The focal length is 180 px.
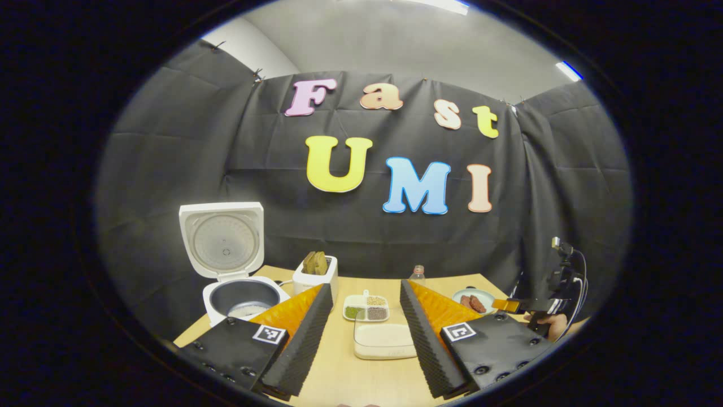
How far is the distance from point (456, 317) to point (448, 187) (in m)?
0.942

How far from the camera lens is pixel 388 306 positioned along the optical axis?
61.2 cm

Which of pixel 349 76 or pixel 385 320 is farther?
pixel 349 76

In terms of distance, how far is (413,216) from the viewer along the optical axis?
0.936 meters

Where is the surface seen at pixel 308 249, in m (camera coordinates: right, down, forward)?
(-0.311, 0.275, 0.971)

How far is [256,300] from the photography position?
1.541 ft

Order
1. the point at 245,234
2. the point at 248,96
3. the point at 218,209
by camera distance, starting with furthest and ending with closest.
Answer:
the point at 248,96, the point at 245,234, the point at 218,209

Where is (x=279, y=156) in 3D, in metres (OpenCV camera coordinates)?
(-0.473, -0.324, 0.913)

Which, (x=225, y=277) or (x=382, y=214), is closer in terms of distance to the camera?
(x=225, y=277)

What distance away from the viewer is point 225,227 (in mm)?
397

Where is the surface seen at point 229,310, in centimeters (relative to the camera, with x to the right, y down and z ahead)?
(-42.9, 37.4, 36.1)

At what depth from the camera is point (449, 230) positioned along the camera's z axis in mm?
918

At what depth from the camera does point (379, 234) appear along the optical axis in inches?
37.83

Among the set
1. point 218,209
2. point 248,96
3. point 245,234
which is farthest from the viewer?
point 248,96

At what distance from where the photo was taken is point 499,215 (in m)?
0.890

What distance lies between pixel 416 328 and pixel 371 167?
0.903 metres

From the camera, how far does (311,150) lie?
91.3 centimetres

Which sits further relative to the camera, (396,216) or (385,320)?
(396,216)

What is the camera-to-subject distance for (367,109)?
89.8cm

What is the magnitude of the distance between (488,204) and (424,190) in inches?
17.01

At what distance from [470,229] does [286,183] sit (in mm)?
1087

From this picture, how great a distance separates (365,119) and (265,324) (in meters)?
1.052

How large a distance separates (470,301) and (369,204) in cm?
72.2
